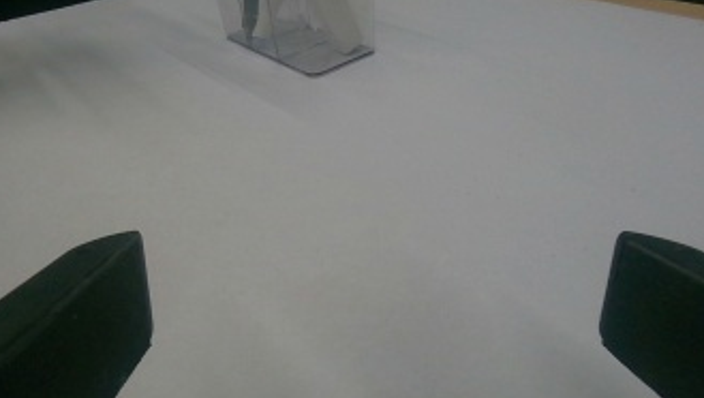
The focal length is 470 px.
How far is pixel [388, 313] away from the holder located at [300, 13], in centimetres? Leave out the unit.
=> 21.1
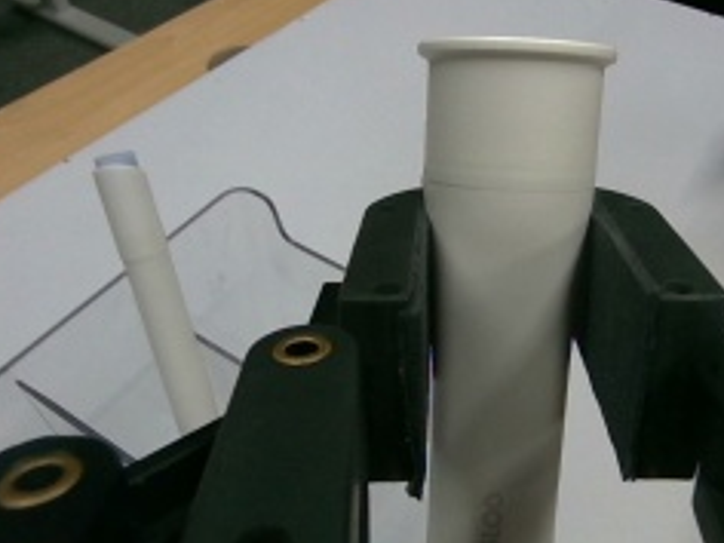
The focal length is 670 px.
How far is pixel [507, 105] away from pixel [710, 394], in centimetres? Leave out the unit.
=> 4.5
